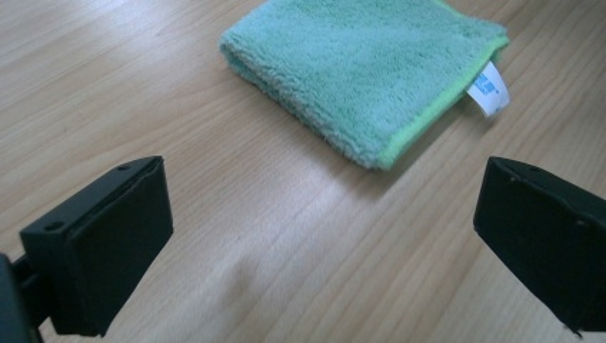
How far should the jaws open to grab the tag? Report lengths in inches.
Answer:
Edge to edge, the tag spans 0.9 inches.
Checking: how far is the tag from my camera right now? Report lengths in inches.
Answer:
Along the camera's viewing axis, the tag is 6.4 inches out.
distance camera the cloth
Report lengths in inches.
Answer:
The range from the camera to the cloth is 6.7 inches.
